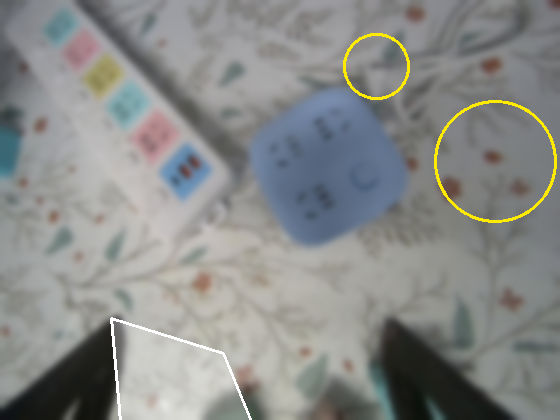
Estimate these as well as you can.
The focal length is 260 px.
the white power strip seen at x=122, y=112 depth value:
9.1 in
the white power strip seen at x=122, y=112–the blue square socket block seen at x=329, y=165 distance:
7.2 in
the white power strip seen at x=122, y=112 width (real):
3.0 in
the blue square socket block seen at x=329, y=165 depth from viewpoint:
7.4 in
